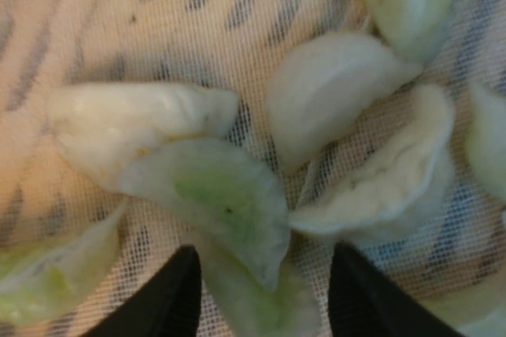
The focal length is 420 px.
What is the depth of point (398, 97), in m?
0.118
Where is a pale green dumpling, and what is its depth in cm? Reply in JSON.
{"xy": [199, 177], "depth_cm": 10.6}
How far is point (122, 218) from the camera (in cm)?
11.9
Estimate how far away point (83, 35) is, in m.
0.127
